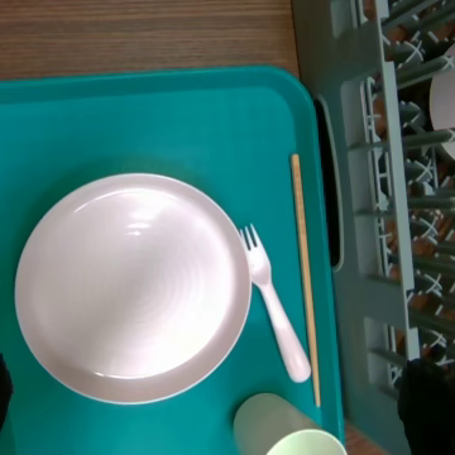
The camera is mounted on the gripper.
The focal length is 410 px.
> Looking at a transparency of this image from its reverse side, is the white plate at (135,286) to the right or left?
right
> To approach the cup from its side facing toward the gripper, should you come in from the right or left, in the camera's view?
left
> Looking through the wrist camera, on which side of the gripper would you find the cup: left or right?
right
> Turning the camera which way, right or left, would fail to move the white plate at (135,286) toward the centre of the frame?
right
